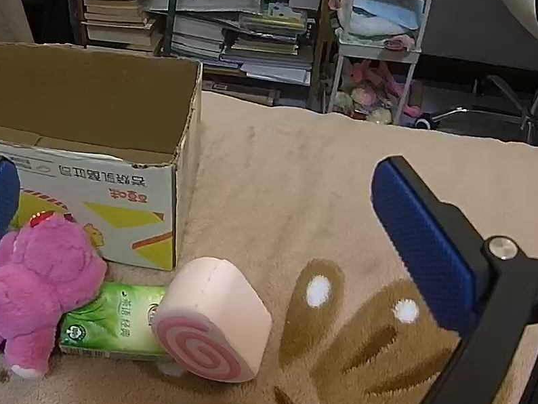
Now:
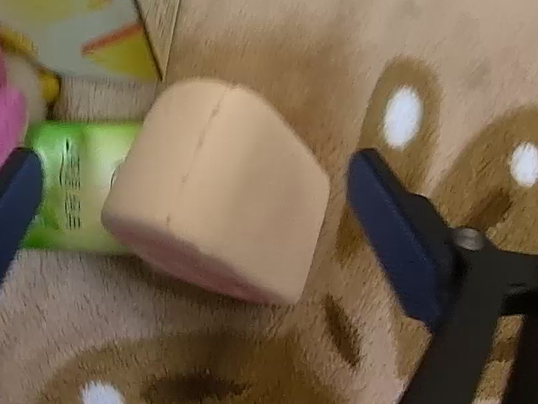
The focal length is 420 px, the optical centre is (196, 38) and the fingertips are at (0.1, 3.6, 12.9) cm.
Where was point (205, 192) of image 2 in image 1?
[214, 300]
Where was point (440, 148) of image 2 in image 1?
[344, 307]
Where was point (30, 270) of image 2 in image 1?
[81, 370]
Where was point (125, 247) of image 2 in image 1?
[157, 344]
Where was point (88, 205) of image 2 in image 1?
[135, 324]
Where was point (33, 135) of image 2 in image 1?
[103, 285]
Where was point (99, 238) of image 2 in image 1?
[140, 341]
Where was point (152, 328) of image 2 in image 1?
out of view
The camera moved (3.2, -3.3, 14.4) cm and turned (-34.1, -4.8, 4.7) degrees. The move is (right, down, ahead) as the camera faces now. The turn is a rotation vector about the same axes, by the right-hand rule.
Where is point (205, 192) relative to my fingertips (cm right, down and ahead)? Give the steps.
Same point in image 1: (214, 300)
Lens distortion: too large to triangulate
Depth by eye ≈ 10.0 cm
Right of the camera = (x − centre x) × depth ÷ focal length = (205 − 196) × 10.0 ÷ 420 = 0.2 cm
Down from the camera = (y − centre y) × depth ÷ focal length = (192 − 38) × 10.0 ÷ 420 = 3.7 cm
From the fingertips = (right, down, depth) − fingertips = (0.2, 3.7, 10.0) − (0.1, 3.6, 12.9) = (0.1, 0.1, -2.9) cm
Between the fingers? maybe
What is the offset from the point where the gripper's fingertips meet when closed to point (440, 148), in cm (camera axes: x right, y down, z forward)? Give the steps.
Same point in image 1: (344, 307)
Lens distortion: too large to triangulate
Depth by eye ≈ 16.4 cm
Right of the camera ≈ 11.2 cm
Down from the camera ≈ 5.0 cm
From the fingertips = (right, down, depth) − fingertips = (11.2, 5.0, 16.4) − (0.1, 3.6, 12.9) = (11.1, 1.4, 3.5) cm
Between the fingers? no
